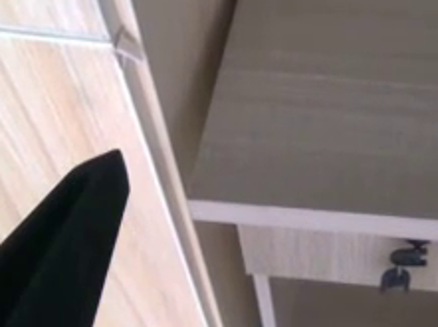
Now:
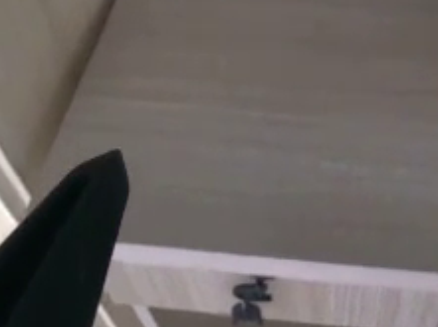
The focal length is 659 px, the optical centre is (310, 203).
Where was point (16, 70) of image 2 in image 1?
[177, 41]
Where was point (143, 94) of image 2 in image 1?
[288, 66]
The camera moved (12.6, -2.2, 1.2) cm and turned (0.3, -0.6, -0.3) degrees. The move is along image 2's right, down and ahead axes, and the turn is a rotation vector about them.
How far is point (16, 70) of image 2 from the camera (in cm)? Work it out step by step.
Same point in image 1: (177, 41)
Lens distortion: small
With the camera's turn undone = (177, 41) rotated by (-0.3, 0.6, 0.3) degrees = (185, 44)
Disparity in x = 185 - 16 = 169 px
Pixels from centre = 185 - 310 = -125 px
Depth = (focal length * move right - pixels from centre * move ahead) / disparity = (659 * 12.6 - (-125) * 1.2) / 169 = (8303.4 - (-150)) / 169 = 8453.4 / 169 = 50.0 cm
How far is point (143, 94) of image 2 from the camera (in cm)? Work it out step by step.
Same point in image 1: (288, 66)
Lens distortion: small
With the camera's turn undone = (288, 66) rotated by (-0.3, 0.6, 0.3) degrees = (296, 70)
Disparity in x = 296 - 143 = 153 px
Pixels from centre = 296 - 310 = -14 px
Depth = (focal length * move right - pixels from centre * move ahead) / disparity = (659 * 12.6 - (-14) * 1.2) / 153 = (8303.4 - (-16.8)) / 153 = 8320.2 / 153 = 54.4 cm
